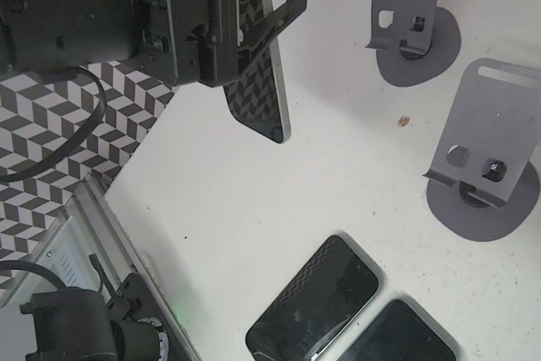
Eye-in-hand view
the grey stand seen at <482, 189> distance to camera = 10.1 inches
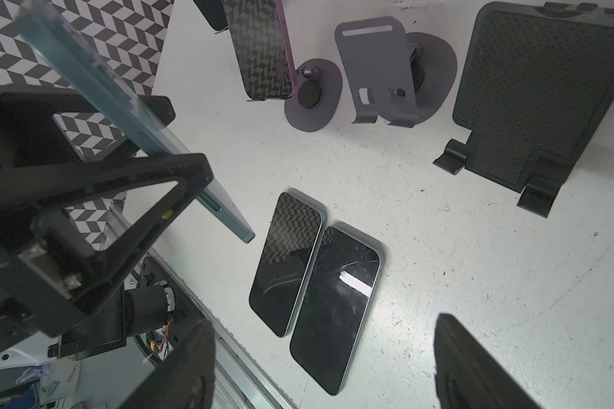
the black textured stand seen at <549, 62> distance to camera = 5.7 inches
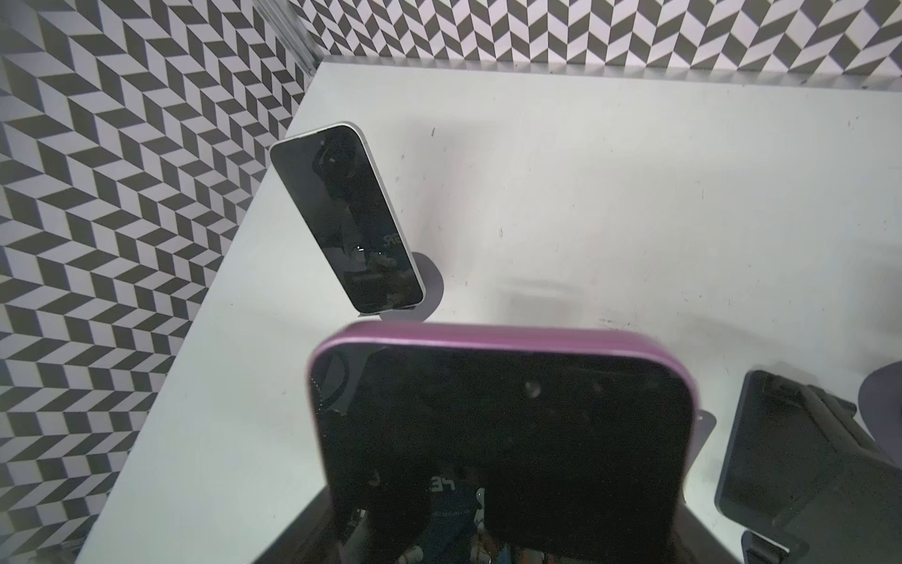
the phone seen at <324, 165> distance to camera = 8.7 inches
